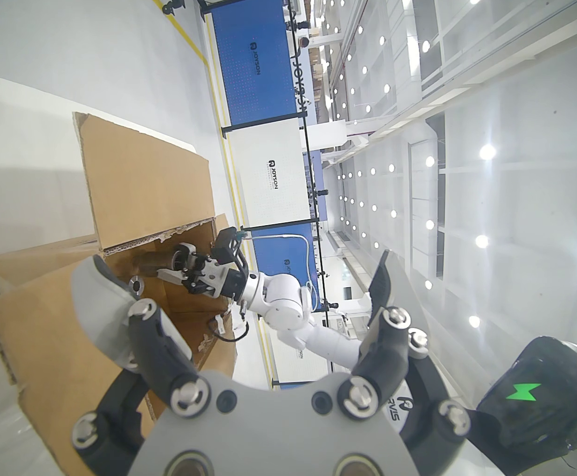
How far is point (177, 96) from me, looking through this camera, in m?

The depth is 1.908 meters.

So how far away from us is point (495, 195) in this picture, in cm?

The camera is 368.5 centimeters from point (495, 195).

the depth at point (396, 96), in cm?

About 495.6 centimeters.

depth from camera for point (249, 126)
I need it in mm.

Depth: 2960 millimeters.

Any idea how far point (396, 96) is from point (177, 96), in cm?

I'd say 489.4 centimeters.

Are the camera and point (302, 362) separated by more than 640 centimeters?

Nope

